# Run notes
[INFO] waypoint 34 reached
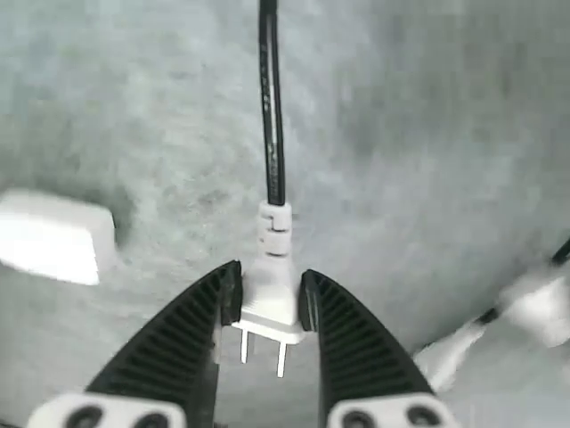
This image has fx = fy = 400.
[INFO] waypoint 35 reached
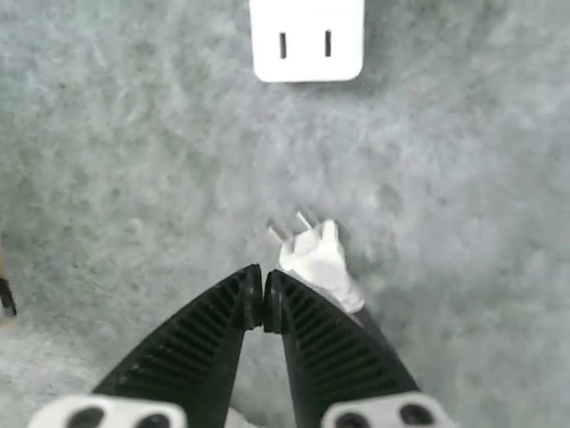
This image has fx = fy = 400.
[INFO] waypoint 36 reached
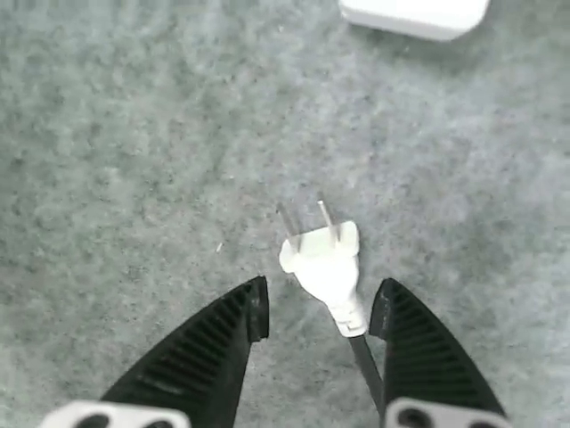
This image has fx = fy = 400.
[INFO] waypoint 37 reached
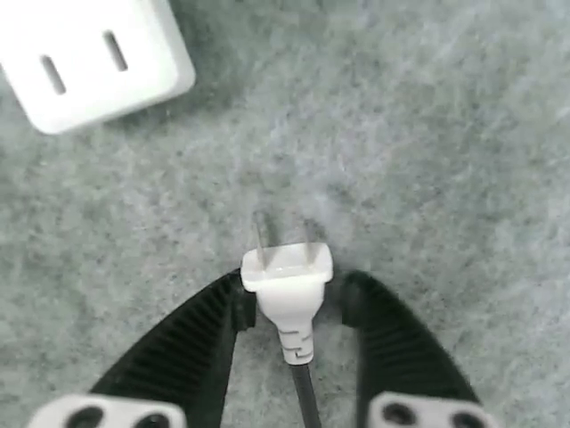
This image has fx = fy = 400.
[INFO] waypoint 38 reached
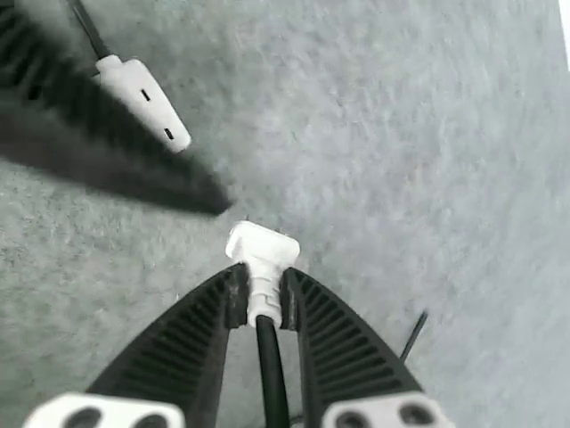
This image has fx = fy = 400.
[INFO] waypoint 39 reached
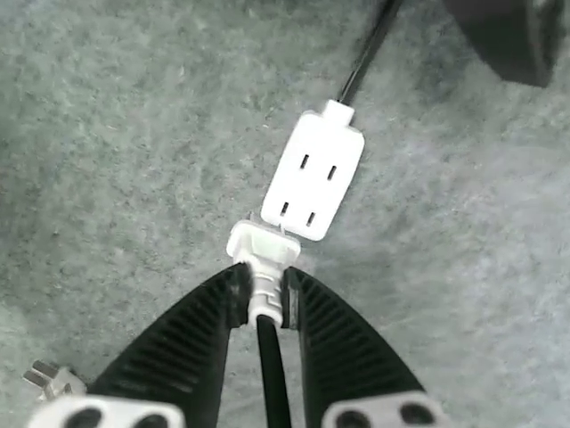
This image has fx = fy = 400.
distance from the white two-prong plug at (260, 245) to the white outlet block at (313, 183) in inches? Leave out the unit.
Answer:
1.5
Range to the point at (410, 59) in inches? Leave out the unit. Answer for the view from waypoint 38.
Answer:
11.7
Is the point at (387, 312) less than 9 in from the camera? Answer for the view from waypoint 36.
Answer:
Yep
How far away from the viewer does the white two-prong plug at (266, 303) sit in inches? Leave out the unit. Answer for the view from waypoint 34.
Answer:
4.8
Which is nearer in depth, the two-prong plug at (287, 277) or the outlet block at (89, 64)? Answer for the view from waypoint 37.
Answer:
outlet block
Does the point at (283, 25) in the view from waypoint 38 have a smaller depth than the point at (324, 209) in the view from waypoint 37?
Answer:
Nope
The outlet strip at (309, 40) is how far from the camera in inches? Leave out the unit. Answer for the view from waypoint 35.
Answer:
4.2
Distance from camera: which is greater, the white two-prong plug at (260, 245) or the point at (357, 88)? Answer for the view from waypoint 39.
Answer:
point at (357, 88)
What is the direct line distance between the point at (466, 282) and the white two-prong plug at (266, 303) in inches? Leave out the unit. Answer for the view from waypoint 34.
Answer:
5.1
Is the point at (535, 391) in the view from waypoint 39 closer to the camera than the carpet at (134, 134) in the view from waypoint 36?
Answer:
Nope
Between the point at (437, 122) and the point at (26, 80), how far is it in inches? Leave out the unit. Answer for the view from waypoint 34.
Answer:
6.6
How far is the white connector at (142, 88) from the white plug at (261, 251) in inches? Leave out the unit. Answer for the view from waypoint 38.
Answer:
4.6
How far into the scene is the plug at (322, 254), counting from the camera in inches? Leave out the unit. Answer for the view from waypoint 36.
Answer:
5.1
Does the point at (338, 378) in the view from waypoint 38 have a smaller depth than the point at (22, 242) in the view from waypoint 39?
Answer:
Yep
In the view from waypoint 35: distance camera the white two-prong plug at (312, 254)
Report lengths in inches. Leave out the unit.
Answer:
6.1
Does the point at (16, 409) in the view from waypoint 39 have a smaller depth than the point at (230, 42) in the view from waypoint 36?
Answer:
Nope
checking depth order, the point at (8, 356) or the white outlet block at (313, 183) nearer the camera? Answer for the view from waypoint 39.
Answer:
white outlet block at (313, 183)
